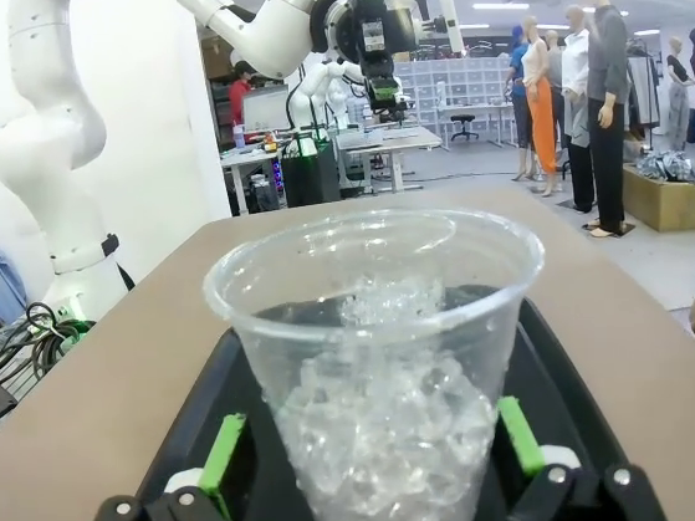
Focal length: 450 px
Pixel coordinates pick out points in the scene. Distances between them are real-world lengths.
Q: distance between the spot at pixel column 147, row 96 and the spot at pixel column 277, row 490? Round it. 1.8 metres
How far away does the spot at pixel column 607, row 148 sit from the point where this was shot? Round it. 2.8 metres
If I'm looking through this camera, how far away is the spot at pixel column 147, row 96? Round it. 1.6 metres
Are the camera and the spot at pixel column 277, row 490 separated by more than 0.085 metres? yes
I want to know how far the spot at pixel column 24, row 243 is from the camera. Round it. 1.9 metres
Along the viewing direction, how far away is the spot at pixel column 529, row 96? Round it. 4.0 metres
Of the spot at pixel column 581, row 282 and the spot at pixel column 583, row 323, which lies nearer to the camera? the spot at pixel column 583, row 323
